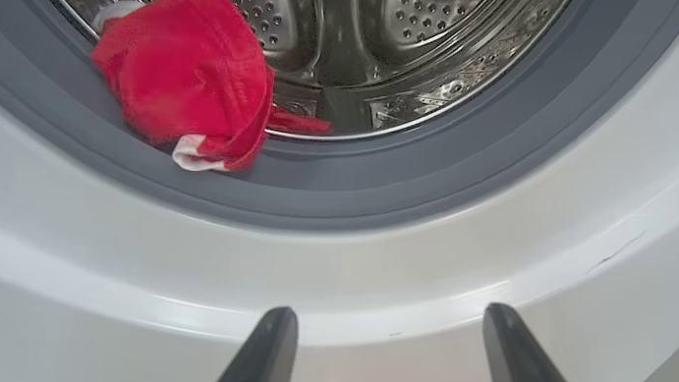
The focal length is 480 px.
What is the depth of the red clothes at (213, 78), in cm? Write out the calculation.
Physical size ≈ 7.6 cm
Opposite edges: (142, 134), (259, 42)
Apparent size = sqrt((259 - 142)^2 + (134 - 42)^2) = 149 px
Distance from the camera = focal length * physical size / apparent size = 480 * 7.6 / 149 = 24.5 cm
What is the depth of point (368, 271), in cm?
29.0
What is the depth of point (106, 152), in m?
0.216
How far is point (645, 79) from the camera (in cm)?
21.6
